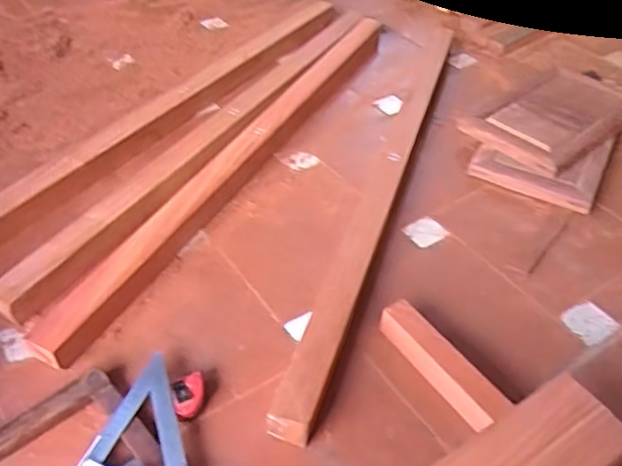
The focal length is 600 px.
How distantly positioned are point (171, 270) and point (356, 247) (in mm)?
315

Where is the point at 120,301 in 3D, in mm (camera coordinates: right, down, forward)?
(-298, 107, 946)

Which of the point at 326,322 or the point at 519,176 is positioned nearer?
the point at 326,322

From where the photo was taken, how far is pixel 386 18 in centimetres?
176.6

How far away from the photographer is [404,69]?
5.015 ft

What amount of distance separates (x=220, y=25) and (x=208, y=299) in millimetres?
1043

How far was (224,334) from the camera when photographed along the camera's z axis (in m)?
0.933

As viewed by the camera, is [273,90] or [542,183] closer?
[542,183]

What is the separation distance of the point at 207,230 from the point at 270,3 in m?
1.082

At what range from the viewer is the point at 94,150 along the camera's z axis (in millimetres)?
1180

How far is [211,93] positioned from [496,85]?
724 millimetres

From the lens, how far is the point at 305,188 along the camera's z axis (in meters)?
1.197

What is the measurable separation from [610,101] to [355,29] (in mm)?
666

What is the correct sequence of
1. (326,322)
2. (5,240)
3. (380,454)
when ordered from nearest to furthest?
(380,454) < (326,322) < (5,240)

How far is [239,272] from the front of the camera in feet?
3.350

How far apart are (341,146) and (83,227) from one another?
55.9 cm

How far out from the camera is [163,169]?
117.7 centimetres

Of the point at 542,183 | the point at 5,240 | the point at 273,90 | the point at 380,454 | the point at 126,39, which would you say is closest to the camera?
the point at 380,454

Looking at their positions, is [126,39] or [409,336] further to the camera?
[126,39]

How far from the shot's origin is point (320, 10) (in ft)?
5.669

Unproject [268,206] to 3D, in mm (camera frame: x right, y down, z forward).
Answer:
(-82, -50, 1153)

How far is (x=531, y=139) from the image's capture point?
1.252 m

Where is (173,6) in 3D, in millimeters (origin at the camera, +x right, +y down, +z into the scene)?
(-415, -685, 1825)
